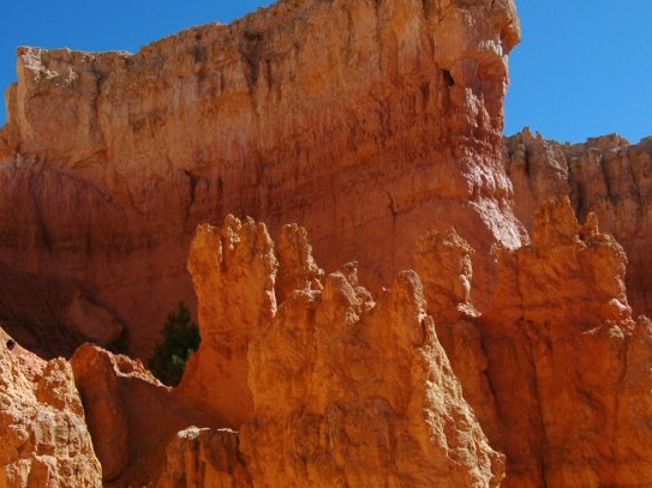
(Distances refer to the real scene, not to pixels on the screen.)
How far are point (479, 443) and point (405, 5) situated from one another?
18.4 m

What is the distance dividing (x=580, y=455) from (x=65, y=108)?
25.4 metres

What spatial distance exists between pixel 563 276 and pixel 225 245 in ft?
13.9

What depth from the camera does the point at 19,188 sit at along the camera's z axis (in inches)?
1346

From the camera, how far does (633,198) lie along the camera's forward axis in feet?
124

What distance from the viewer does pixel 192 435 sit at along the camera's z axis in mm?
10527

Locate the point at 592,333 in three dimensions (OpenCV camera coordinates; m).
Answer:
(3.05, 1.03, 13.01)

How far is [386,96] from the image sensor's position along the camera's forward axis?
27.5m

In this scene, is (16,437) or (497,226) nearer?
(16,437)

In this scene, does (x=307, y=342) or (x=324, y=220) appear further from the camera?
(x=324, y=220)

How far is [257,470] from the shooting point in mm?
9968

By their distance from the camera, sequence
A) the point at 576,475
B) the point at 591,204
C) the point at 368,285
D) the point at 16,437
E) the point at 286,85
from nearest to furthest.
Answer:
the point at 16,437 → the point at 576,475 → the point at 368,285 → the point at 286,85 → the point at 591,204

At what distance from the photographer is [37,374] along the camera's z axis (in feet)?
33.8

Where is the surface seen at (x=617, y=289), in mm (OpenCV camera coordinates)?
(3554, 552, 13832)

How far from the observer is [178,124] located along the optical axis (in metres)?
32.7

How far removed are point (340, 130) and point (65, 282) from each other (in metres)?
9.47

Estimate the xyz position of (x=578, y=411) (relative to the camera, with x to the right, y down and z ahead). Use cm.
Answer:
(281, 187, 1264)

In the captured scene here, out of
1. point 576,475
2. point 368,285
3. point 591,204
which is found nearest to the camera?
point 576,475

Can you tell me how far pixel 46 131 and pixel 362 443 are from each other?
26975mm

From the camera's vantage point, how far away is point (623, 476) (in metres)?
12.2

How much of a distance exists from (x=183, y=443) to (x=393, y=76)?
59.7 ft

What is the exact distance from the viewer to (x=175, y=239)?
32.0 m

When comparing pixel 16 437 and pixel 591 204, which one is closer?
pixel 16 437
